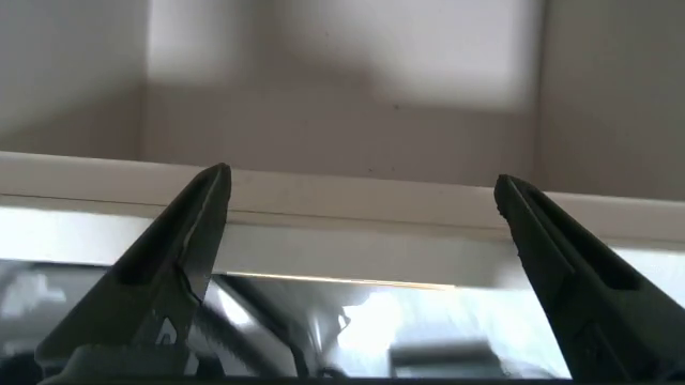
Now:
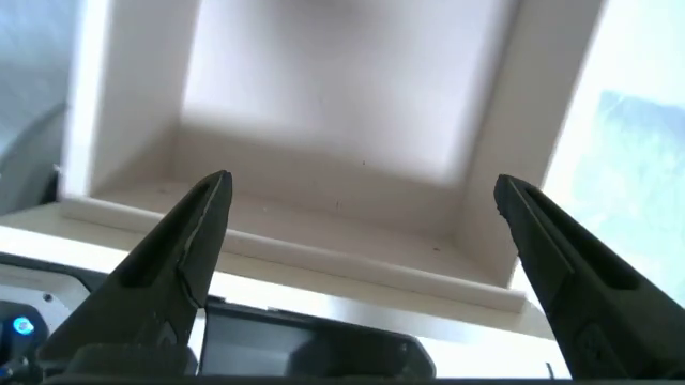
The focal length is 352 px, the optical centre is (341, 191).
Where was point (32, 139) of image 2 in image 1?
out of view
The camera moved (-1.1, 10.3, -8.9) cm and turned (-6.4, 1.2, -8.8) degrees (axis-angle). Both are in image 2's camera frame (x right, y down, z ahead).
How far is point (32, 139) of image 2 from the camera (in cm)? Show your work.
In image 1: out of view, so can't triangulate
Depth ≈ 48.9 cm
